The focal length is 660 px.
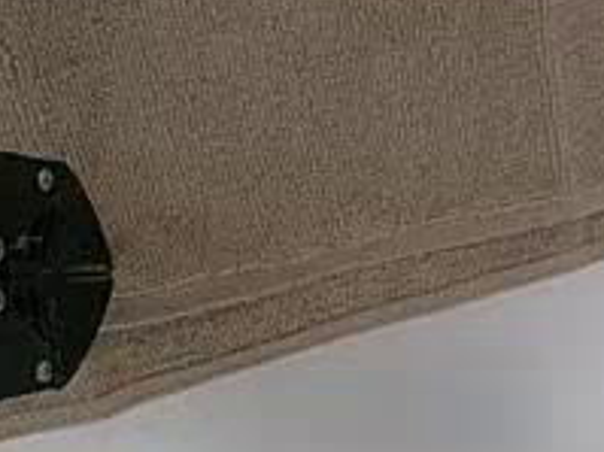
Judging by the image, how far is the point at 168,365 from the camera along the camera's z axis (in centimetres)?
23.3

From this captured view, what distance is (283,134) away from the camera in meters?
0.22

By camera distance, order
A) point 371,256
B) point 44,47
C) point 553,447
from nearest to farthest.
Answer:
1. point 44,47
2. point 371,256
3. point 553,447

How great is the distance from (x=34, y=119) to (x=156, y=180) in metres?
0.04

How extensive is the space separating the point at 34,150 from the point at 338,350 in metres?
0.12

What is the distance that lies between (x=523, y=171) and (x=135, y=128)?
0.443ft

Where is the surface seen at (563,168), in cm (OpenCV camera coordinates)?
(9.5, -2.1, 23.6)

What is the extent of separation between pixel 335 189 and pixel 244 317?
5.5 centimetres

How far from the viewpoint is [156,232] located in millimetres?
225

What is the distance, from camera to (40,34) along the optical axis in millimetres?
206

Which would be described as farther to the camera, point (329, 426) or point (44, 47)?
point (329, 426)

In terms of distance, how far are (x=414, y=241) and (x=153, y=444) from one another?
12.2cm

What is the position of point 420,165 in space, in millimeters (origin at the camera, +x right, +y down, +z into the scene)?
(42, -21, 231)

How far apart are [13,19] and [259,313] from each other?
120 millimetres

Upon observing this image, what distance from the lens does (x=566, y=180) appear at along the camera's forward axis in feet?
0.78

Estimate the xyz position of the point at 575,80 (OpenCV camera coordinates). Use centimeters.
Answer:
(9.6, -5.1, 22.9)

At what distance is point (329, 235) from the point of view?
232 millimetres

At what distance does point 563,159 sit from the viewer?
23.6 centimetres

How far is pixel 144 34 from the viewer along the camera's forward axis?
0.21 metres

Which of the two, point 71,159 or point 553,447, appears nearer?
point 71,159

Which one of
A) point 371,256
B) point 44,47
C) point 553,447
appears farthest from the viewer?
point 553,447

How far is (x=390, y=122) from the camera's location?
0.744 feet
